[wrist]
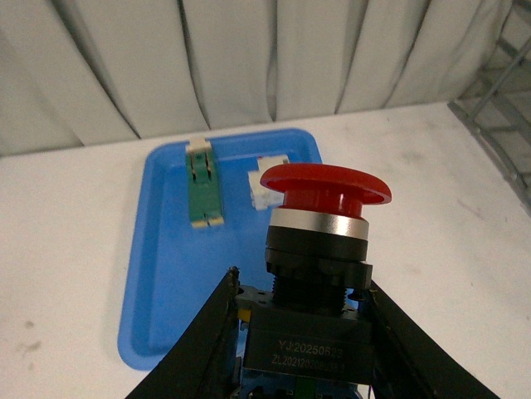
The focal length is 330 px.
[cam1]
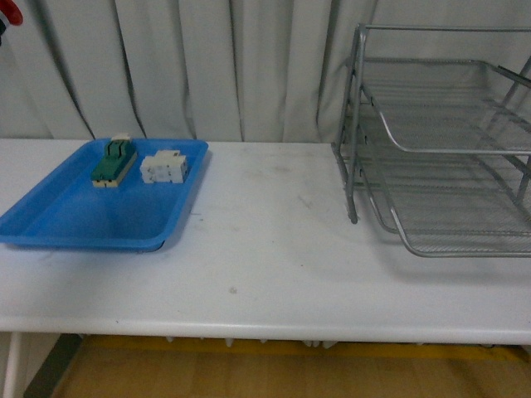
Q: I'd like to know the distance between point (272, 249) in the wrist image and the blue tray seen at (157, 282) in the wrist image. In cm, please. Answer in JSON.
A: {"estimate_cm": 36.5}
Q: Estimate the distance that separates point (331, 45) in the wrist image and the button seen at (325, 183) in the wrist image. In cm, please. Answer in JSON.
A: {"estimate_cm": 45.3}
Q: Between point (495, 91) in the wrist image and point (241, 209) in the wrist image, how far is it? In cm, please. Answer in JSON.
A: {"estimate_cm": 42.3}
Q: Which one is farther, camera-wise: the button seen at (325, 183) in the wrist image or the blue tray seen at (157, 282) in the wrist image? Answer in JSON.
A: {"estimate": "blue tray"}
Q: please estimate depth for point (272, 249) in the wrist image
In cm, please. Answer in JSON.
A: {"estimate_cm": 9.0}
